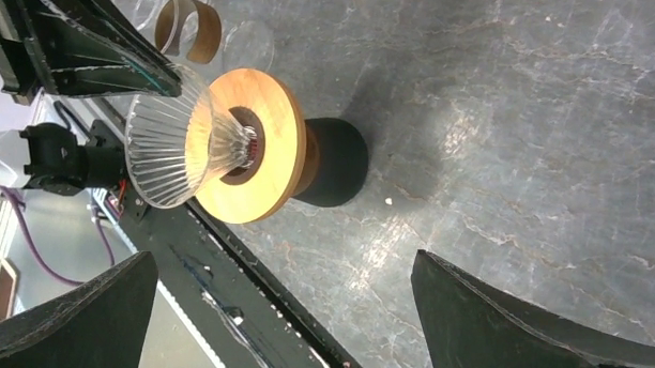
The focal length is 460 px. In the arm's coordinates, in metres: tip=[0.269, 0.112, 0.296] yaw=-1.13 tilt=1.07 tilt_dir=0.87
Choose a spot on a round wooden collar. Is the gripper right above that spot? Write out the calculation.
Round wooden collar: pixel (242, 202)
Where the gripper would land: (497, 238)
Error right in the image ≈ -0.151 m
Error up in the image ≈ 0.031 m
Image right, in the arm's axes = (cos(yaw), sin(yaw)) = (cos(-1.13), sin(-1.13)) = (0.427, -0.904)
Image up, in the arm's axes = (-sin(yaw), cos(yaw)) = (0.904, 0.427)
Move = error right · image right + error up · image up = -0.151 · (0.427, -0.904) + 0.031 · (0.904, 0.427) = (-0.036, 0.150) m
New position = tip + move = (0.269, 0.112) + (-0.036, 0.150) = (0.233, 0.262) m
Distance to move = √((-0.036)² + 0.150²) = 0.154 m
Lined up (within 0.02 m)? 0.154 ≥ 0.02, so no
